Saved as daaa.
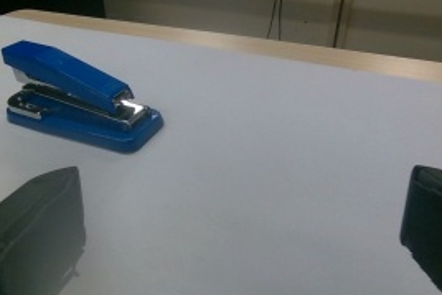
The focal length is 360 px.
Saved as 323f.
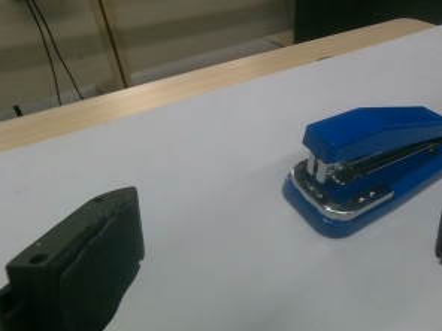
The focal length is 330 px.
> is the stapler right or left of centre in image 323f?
Right
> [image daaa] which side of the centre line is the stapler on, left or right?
Left
